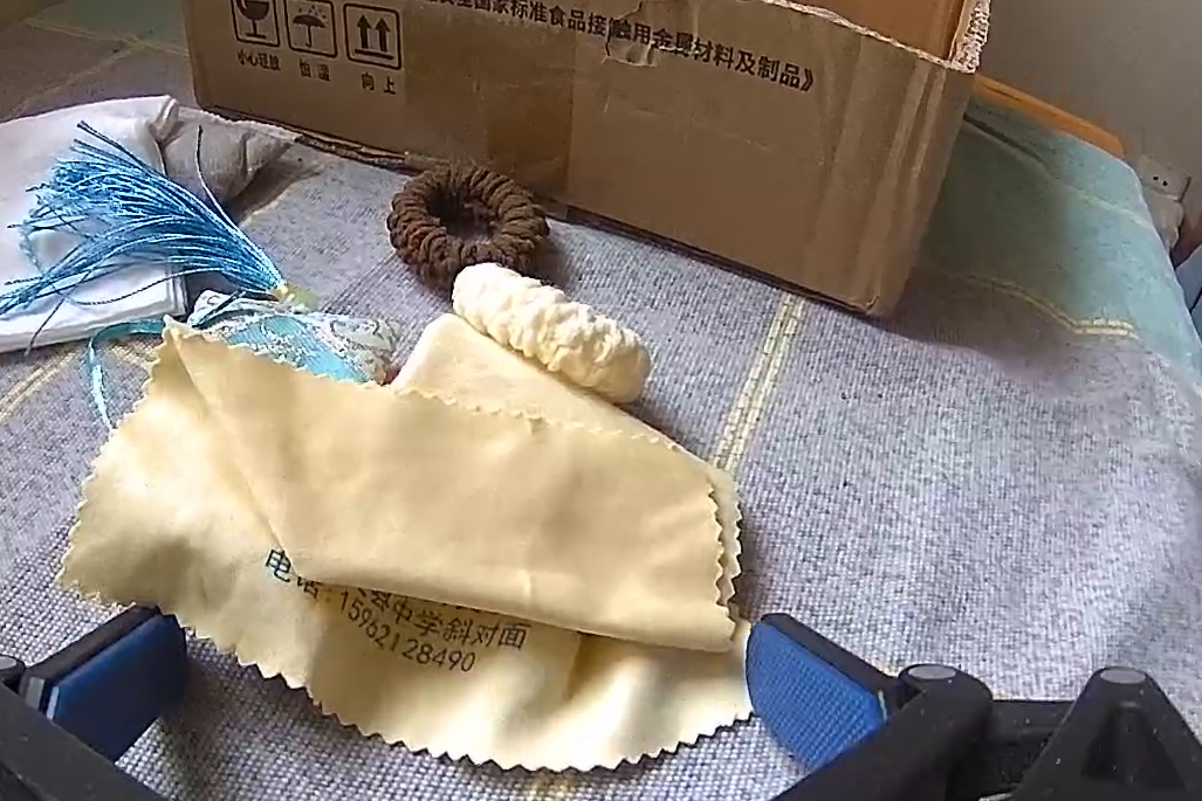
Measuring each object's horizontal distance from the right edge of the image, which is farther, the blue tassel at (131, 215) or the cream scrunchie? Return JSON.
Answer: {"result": "the blue tassel"}
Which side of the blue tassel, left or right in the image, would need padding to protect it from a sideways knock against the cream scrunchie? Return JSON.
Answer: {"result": "right"}
